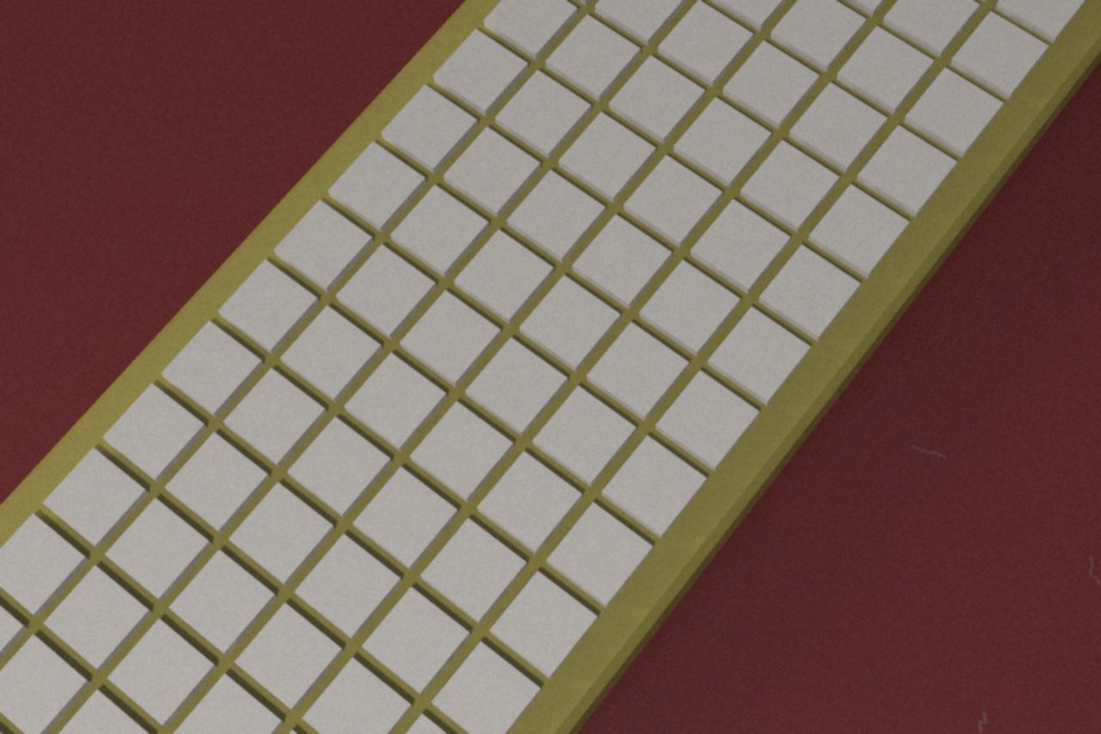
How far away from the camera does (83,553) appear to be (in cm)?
37.7

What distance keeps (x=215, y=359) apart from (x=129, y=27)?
105 millimetres

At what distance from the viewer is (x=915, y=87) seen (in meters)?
0.41

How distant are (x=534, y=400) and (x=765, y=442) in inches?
2.01

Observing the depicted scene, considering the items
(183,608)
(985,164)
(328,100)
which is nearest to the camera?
(183,608)

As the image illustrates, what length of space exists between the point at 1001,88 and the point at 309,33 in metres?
0.17

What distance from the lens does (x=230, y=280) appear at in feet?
1.31

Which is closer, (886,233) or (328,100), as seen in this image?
(886,233)

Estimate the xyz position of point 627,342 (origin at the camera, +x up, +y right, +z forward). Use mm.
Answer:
(5, 17, 385)

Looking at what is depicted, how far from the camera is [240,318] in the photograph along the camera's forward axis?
15.44 inches

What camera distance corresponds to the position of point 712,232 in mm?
393

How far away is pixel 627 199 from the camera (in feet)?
1.31

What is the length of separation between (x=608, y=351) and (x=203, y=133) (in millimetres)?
122

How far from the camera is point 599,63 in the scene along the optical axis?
1.349 ft

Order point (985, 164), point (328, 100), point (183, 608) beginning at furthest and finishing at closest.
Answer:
point (328, 100) → point (985, 164) → point (183, 608)

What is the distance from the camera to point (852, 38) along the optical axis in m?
0.41

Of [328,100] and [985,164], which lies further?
[328,100]

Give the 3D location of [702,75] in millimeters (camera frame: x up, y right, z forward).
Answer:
(68, 36, 409)

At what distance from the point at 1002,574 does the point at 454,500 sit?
12.0cm

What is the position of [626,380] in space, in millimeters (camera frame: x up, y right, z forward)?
(-3, 17, 381)

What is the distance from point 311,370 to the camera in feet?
1.27

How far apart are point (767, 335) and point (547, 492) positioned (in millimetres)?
60
